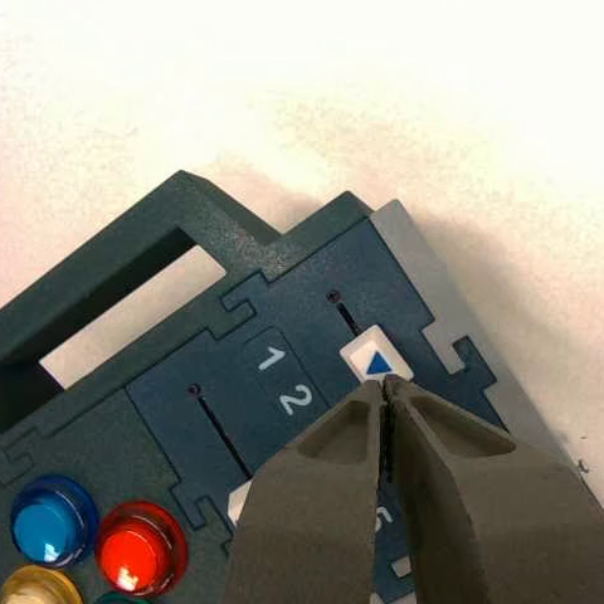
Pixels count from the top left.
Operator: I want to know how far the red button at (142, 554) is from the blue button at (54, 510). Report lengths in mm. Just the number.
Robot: 35
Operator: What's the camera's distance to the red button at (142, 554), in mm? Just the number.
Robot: 173
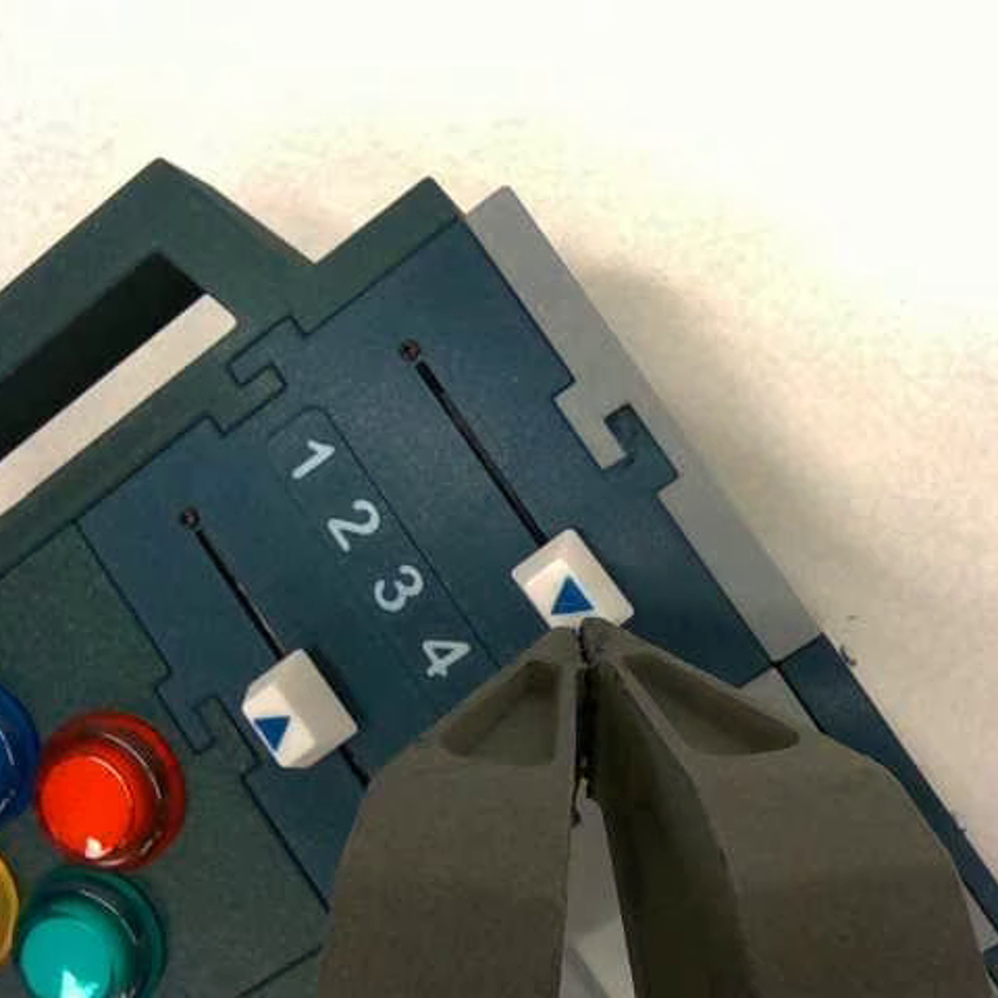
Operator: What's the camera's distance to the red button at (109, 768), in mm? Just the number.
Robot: 173
